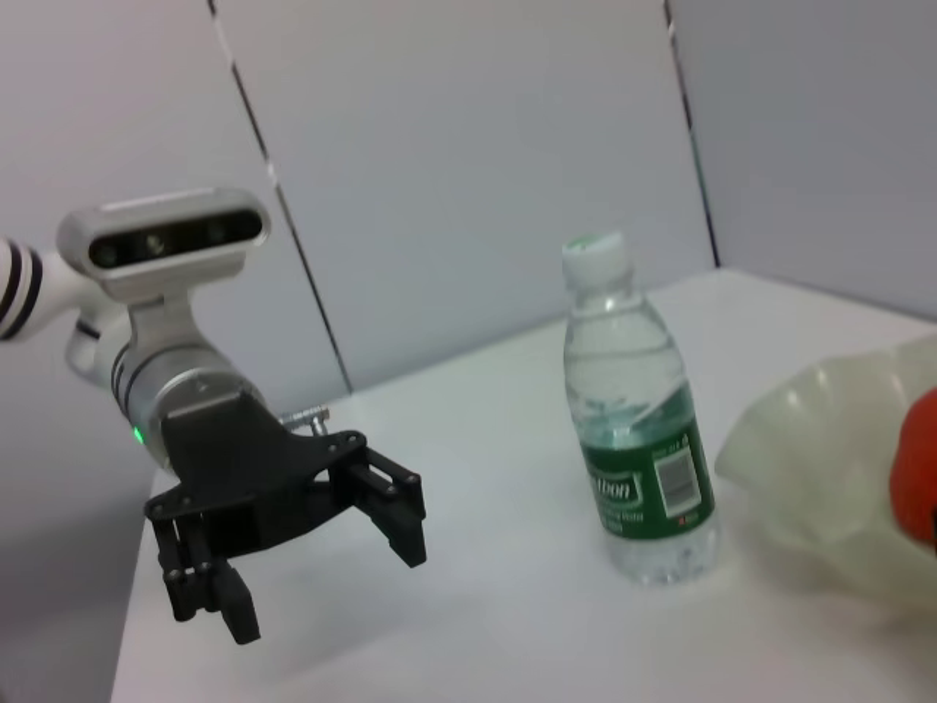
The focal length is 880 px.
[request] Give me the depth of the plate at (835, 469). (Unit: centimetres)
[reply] 47.8 cm, roughly.
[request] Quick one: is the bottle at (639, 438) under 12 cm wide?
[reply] Yep.
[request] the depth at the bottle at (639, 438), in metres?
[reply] That's 0.411 m.
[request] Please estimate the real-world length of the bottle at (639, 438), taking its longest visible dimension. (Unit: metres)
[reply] Looks like 0.179 m.
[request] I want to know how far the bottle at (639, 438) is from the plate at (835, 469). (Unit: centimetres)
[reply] Straight line: 13.6 cm.
